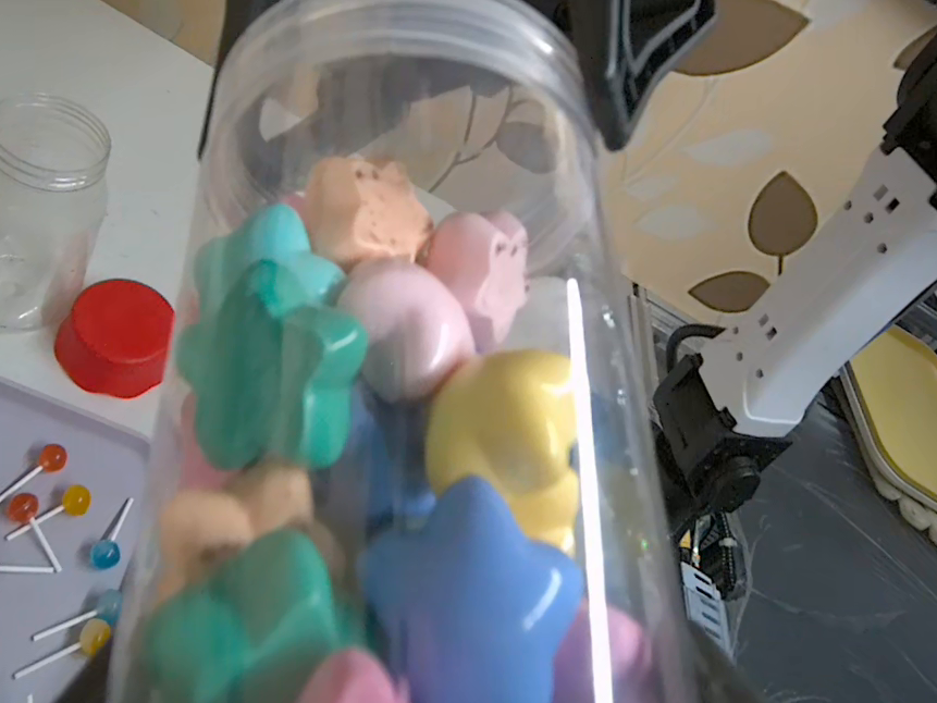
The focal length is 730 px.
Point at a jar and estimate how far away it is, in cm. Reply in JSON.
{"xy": [37, 171], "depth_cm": 38.4}
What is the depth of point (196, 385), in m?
0.083
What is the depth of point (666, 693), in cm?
6.8
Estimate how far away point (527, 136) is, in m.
0.099
